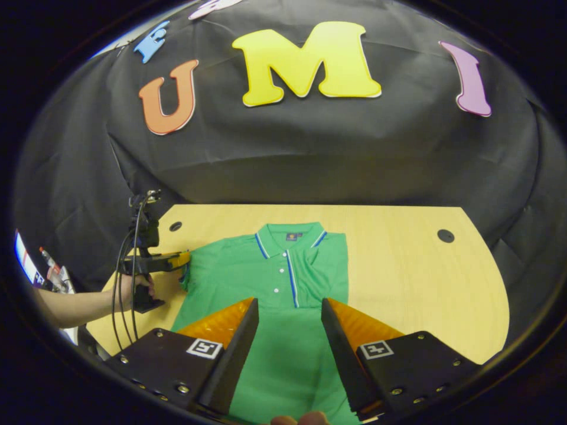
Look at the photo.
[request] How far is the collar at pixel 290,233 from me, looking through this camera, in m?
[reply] 0.485 m
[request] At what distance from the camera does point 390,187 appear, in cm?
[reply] 49.2 cm
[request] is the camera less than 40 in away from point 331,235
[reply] Yes
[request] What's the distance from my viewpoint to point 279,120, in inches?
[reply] 17.1 in
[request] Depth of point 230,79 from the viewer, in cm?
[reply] 37.6 cm
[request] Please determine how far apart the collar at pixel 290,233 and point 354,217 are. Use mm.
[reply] 189 mm
